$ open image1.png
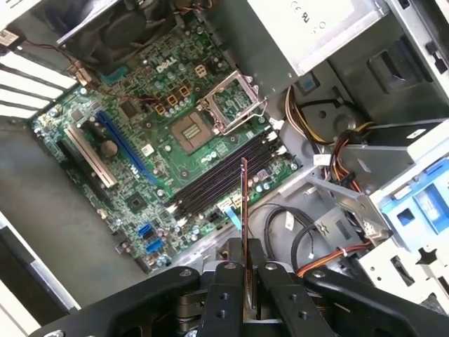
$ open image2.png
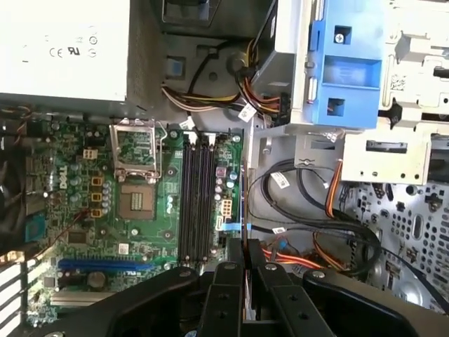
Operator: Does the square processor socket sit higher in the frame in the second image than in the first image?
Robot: No
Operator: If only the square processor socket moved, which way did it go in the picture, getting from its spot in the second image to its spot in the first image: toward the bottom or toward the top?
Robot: Toward the top
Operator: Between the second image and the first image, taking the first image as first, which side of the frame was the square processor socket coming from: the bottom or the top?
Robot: The top
